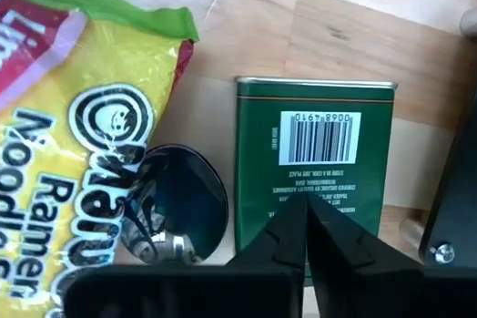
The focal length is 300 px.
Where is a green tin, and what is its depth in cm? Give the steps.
Location: (316, 122)
Endpoints: (235, 163), (385, 165)
Apparent size = √((385 - 235)² + (165 - 163)²) = 150 px
Real size ≈ 5.6 cm
Distance from the camera = focal length · real size / apparent size = 300 · 5.6 / 150 = 11.2 cm
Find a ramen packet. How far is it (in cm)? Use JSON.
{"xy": [89, 55], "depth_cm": 8.5}
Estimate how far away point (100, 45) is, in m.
0.086
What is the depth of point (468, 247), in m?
0.137
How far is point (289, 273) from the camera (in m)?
0.035
